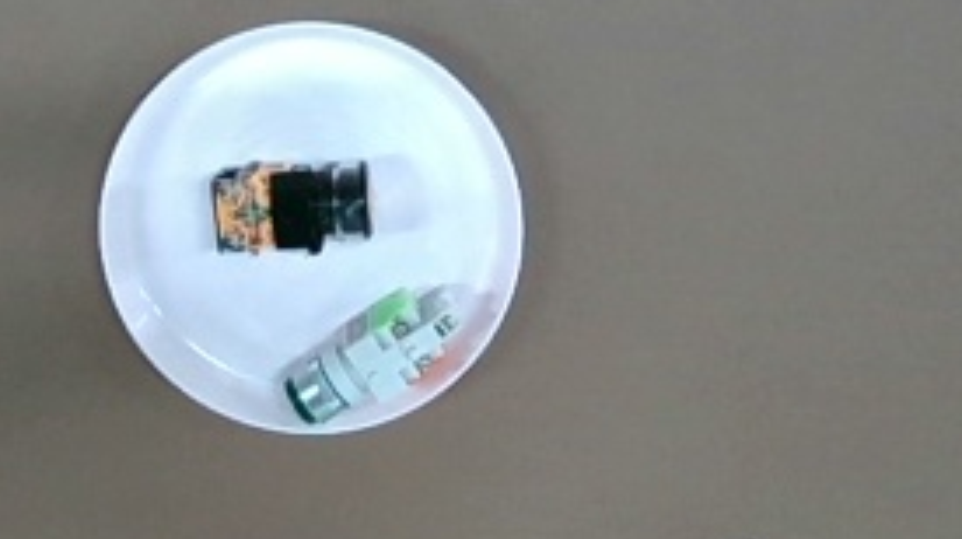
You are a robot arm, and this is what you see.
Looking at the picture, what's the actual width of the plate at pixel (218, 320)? I'd say 18.3 centimeters.
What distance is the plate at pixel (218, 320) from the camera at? The plate at pixel (218, 320) sits about 61.2 centimeters away.
